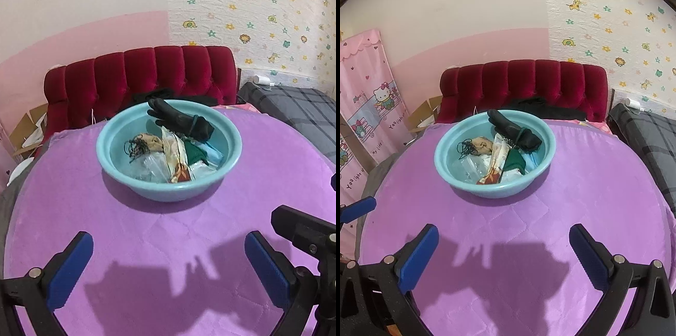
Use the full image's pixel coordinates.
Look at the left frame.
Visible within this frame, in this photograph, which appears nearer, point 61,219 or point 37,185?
point 61,219

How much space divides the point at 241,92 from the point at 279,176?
115.3 cm

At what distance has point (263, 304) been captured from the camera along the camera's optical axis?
7.68 inches

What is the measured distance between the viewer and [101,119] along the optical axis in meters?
1.025

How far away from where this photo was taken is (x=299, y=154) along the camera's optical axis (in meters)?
0.406

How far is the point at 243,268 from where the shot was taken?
0.242 m

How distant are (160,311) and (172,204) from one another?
0.629ft

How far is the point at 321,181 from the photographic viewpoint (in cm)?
34.0

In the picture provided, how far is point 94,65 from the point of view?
0.910 meters

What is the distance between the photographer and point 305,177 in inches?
13.88

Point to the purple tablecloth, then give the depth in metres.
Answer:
(159,272), 0.248 metres

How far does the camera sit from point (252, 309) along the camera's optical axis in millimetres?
193

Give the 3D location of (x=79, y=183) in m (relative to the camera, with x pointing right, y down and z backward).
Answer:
(-0.195, 0.031, -0.370)

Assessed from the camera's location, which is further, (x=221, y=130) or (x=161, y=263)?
(x=221, y=130)

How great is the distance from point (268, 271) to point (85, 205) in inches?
13.28

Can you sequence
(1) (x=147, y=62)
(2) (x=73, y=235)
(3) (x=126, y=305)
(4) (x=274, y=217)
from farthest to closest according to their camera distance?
(1) (x=147, y=62) → (2) (x=73, y=235) → (3) (x=126, y=305) → (4) (x=274, y=217)

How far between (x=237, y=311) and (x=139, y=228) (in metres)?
0.215

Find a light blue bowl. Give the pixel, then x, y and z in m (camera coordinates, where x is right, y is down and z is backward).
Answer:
[108,150], at (-0.113, -0.034, -0.334)

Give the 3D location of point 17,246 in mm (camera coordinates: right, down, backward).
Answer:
(-308, 153, -254)
